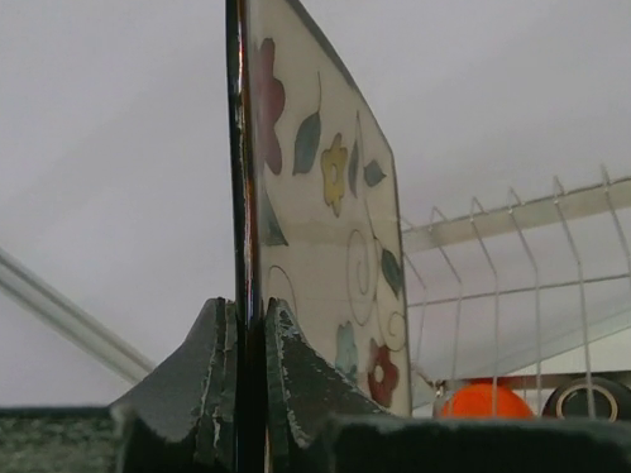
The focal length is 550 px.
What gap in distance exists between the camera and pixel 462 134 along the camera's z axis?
557mm

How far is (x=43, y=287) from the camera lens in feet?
1.982

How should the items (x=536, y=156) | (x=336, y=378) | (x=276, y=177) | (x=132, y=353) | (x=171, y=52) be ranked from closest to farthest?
1. (x=336, y=378)
2. (x=276, y=177)
3. (x=171, y=52)
4. (x=536, y=156)
5. (x=132, y=353)

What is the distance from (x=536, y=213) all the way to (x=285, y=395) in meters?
0.393

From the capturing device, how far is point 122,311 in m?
0.663

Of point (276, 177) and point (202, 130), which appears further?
point (202, 130)

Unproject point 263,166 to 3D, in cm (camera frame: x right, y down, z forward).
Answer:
(-1.4, -1.8, 14.0)

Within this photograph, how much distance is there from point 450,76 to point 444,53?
2.3 cm

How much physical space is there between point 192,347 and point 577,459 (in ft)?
0.259

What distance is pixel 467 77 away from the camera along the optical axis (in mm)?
522

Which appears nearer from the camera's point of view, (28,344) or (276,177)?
(276,177)

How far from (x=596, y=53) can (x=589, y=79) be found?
0.076 feet

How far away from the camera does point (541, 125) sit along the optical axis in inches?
21.85

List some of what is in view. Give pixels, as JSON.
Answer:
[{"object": "orange bowl", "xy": [476, 400]}, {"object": "upright floral plate", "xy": [325, 227]}]

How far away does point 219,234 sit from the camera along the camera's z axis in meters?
0.609

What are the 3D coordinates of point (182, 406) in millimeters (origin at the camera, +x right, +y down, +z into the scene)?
(-19, 24, 76)

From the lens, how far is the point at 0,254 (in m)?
0.570

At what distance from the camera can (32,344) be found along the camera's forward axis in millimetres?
600
